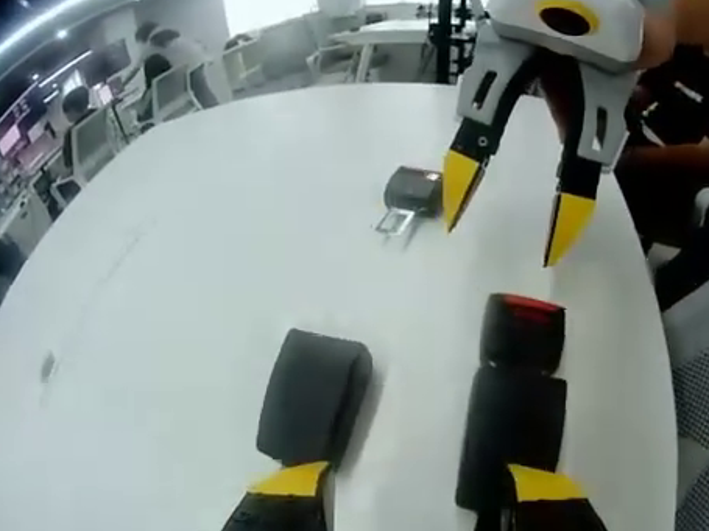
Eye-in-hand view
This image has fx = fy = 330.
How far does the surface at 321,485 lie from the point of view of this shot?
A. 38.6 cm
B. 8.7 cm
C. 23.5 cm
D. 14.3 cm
B
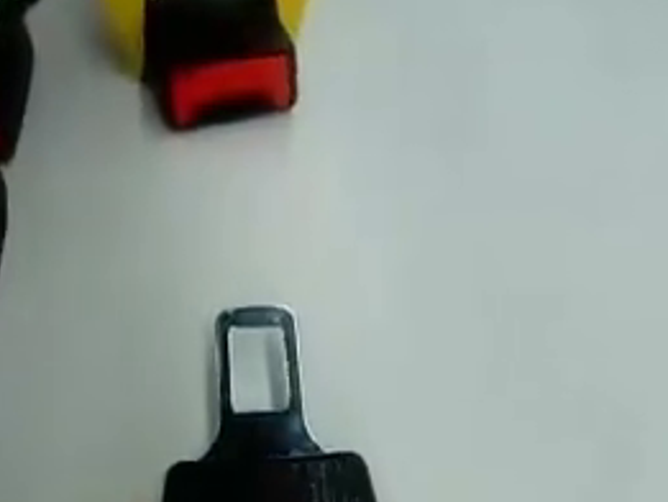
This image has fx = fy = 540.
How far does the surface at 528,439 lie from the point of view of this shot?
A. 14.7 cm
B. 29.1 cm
A
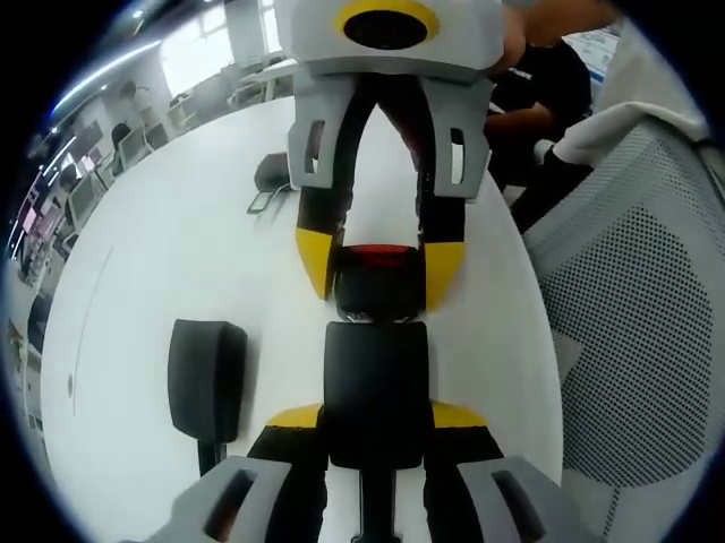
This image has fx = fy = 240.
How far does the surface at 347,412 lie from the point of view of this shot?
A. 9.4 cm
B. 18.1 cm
A
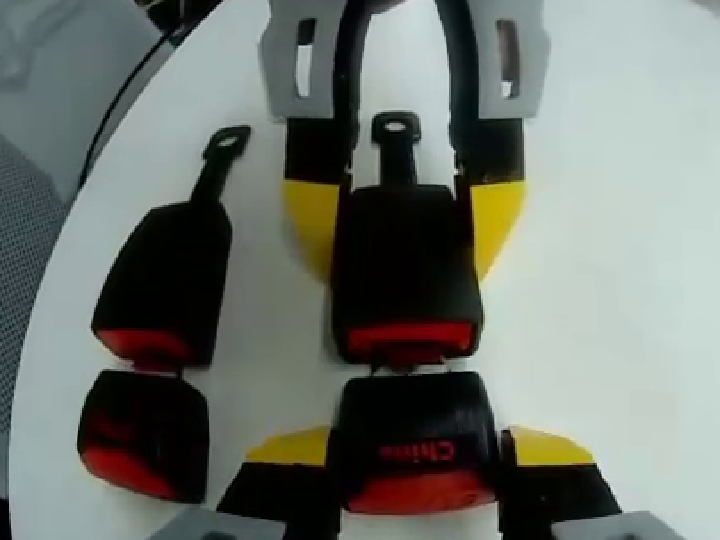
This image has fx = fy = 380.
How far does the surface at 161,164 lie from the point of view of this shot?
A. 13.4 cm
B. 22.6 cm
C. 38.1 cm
B
